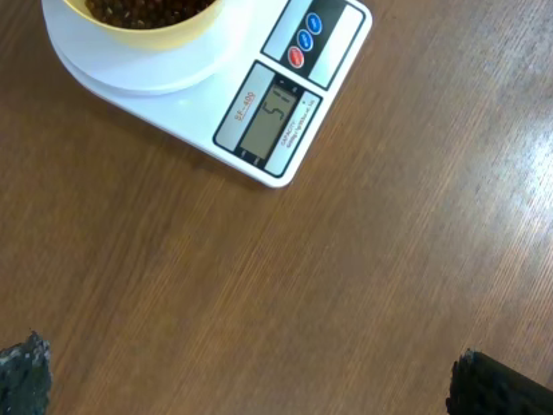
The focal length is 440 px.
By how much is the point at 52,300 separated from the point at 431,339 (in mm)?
273

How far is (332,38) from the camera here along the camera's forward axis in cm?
32.1

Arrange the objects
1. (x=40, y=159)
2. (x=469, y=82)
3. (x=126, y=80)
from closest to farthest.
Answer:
1. (x=126, y=80)
2. (x=40, y=159)
3. (x=469, y=82)

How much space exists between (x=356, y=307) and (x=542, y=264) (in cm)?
14.3

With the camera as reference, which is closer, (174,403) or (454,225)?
(174,403)

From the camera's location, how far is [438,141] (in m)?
0.334

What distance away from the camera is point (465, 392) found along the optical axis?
0.097m

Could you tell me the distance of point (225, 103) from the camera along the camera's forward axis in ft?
0.998

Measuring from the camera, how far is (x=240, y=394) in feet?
0.989

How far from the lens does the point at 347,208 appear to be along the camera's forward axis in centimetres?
32.3

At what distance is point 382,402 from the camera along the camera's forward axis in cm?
30.7

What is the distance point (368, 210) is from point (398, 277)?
0.174 feet

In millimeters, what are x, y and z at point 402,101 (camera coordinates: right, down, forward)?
(95, -81, 336)

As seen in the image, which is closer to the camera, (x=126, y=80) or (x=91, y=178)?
(x=126, y=80)

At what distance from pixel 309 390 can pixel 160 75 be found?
24.1 centimetres

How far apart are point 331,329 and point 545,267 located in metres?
0.167

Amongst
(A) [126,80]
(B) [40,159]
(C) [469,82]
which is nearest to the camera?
(A) [126,80]

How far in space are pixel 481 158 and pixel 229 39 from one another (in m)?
0.206

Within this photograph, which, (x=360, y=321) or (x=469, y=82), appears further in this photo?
(x=469, y=82)

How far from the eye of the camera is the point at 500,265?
0.325m

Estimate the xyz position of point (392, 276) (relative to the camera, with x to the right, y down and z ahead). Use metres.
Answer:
(0.084, 0.050, 0.319)

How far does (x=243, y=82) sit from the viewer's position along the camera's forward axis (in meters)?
0.307

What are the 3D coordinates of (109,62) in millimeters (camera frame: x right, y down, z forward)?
(-112, -97, 287)
